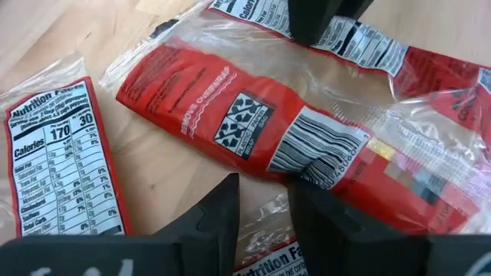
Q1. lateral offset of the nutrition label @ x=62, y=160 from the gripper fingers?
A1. Left by 8.9 centimeters.

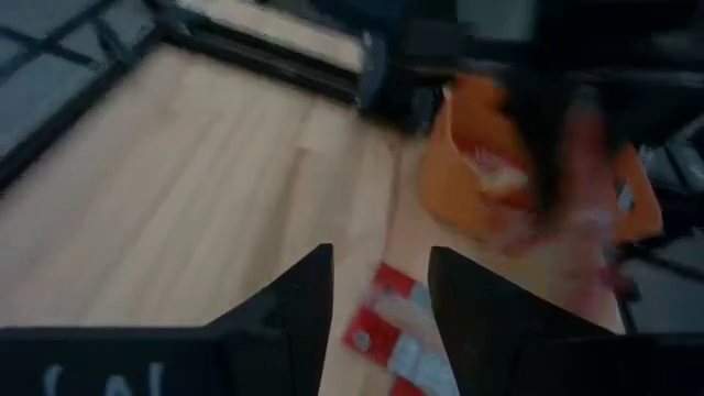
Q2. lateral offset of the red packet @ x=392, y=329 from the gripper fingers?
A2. Right by 2.7 centimeters.

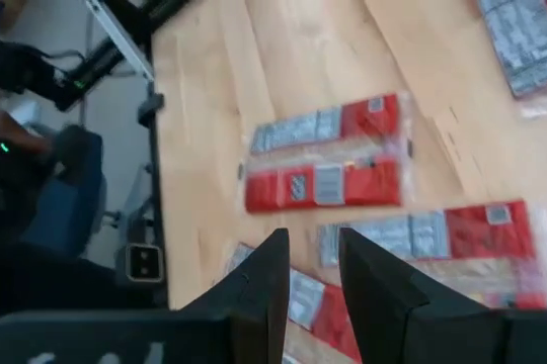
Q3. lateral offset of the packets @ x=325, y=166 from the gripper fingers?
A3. Right by 2.5 centimeters.

